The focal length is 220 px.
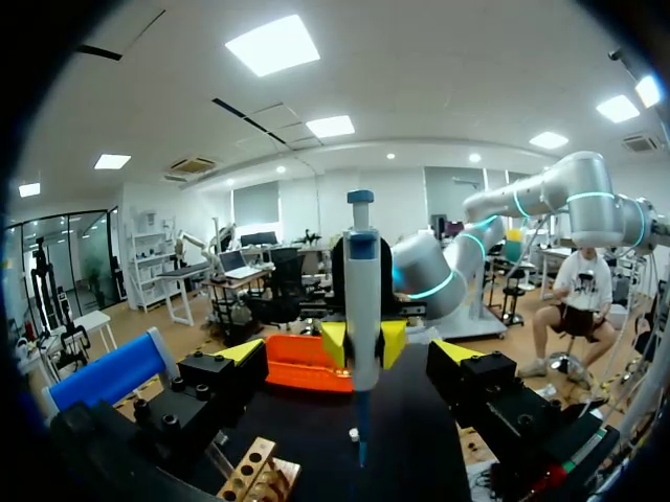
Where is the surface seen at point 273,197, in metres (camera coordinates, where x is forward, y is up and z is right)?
(5.561, 1.732, -1.920)

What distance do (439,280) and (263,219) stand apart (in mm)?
5979

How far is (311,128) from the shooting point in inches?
104.63

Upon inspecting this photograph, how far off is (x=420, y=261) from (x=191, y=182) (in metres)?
5.481

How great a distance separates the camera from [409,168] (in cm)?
484.6

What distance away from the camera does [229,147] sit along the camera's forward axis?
9.549 feet

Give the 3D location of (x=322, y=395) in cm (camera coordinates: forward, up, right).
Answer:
(49.2, -34.3, -5.8)

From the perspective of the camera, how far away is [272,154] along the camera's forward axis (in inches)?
144.08

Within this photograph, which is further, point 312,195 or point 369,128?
point 312,195

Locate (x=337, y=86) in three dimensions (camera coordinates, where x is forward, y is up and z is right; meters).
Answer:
(1.740, 1.787, -0.081)

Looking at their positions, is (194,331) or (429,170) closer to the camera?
(194,331)

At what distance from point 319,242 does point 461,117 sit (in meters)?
3.925

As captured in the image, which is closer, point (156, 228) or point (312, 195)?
point (156, 228)

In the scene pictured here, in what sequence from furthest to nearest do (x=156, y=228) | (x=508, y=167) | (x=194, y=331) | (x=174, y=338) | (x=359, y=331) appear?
(x=508, y=167) → (x=156, y=228) → (x=194, y=331) → (x=174, y=338) → (x=359, y=331)

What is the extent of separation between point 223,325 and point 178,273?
1.231 m

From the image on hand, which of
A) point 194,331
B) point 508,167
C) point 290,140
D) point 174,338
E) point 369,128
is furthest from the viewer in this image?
point 508,167

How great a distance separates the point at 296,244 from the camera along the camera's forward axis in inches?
183.85

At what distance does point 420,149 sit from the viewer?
3553 mm

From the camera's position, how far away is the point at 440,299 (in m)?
0.369

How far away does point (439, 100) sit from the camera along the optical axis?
75.82 inches

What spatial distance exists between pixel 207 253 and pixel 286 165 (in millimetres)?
2690

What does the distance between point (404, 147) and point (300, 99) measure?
2249mm

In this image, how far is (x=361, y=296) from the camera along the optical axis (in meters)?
0.139
